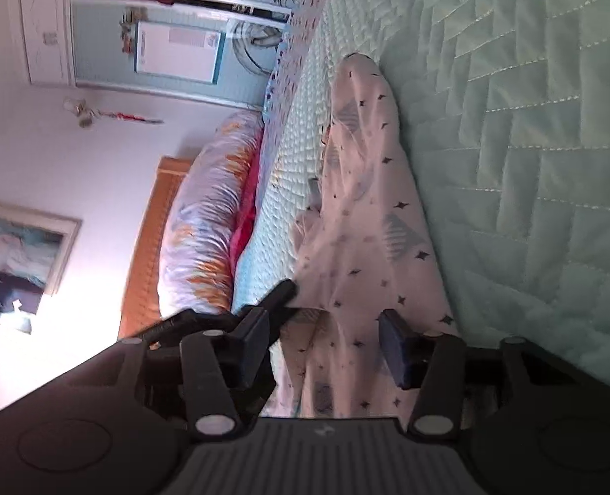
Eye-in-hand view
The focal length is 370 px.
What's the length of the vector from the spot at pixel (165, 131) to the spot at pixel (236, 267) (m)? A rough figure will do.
1.4 m.
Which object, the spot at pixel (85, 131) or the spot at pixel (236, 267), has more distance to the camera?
The spot at pixel (85, 131).
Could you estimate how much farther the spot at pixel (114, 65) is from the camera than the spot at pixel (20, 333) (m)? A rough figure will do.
0.8 m.
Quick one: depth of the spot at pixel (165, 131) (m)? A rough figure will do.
2.3 m.
